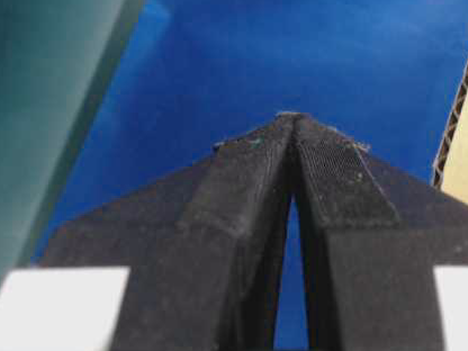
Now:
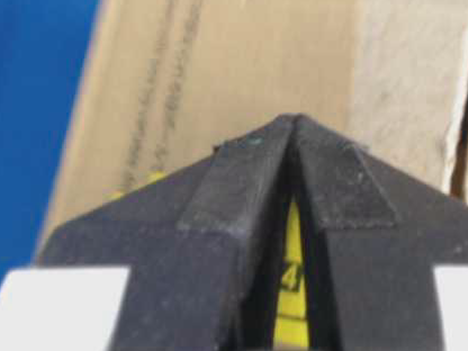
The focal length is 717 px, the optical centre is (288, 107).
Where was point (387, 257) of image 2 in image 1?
on the gripper
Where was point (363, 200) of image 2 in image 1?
on the gripper
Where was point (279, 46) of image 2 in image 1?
out of view
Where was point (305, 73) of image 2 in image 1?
out of view
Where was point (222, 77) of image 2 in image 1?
out of view
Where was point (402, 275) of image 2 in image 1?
on the gripper
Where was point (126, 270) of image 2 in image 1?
on the gripper
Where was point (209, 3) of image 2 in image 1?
out of view
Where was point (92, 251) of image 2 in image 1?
on the gripper
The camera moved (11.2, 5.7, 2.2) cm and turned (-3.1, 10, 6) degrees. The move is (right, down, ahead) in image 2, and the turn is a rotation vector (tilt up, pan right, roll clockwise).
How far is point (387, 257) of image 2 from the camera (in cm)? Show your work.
Same point in image 1: it moves with the camera, so can't triangulate
Depth by eye ≈ 7.4 cm
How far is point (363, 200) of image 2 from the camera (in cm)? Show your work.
Same point in image 1: it moves with the camera, so can't triangulate
Depth by eye ≈ 9.1 cm
